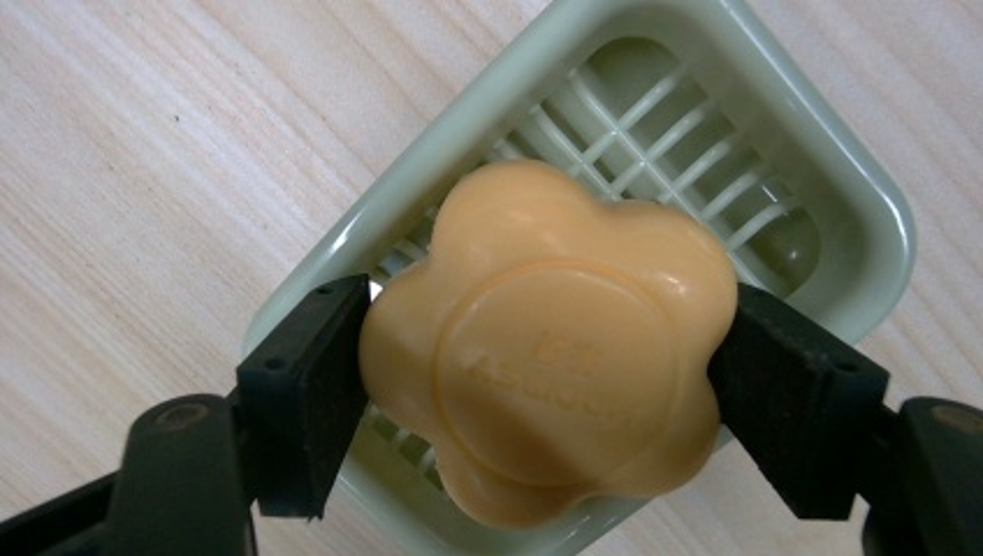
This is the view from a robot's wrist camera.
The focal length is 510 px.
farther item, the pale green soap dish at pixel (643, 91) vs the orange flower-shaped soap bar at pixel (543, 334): the pale green soap dish
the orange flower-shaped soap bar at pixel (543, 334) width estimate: 5.9 centimeters
